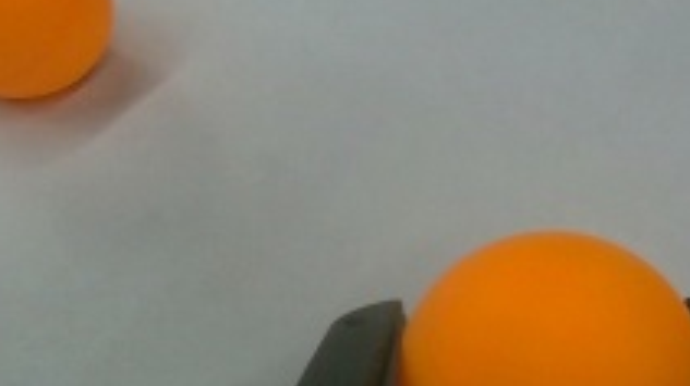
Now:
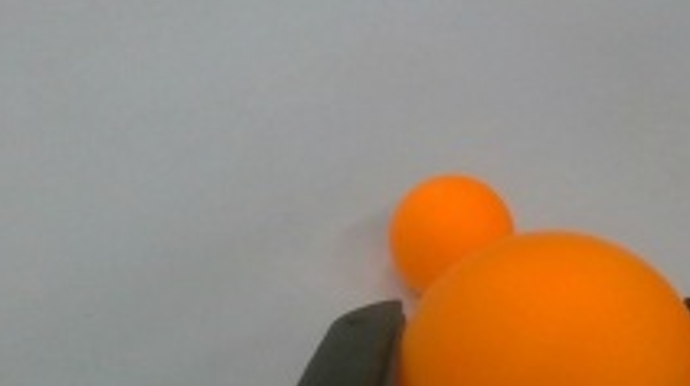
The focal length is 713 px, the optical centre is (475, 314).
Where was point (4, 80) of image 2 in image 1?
out of view
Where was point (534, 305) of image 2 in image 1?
moved
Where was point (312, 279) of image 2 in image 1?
out of view
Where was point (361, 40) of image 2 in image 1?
out of view
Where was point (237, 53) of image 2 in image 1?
out of view
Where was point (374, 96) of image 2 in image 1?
out of view
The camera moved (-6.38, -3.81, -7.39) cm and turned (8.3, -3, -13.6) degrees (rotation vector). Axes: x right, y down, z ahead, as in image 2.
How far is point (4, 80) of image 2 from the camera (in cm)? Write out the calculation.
In image 1: out of view, so can't triangulate
Depth by eye ≈ 26.0 cm
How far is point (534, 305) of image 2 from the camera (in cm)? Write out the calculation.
In image 1: it moved, so can't triangulate
Depth by eye ≈ 7.0 cm
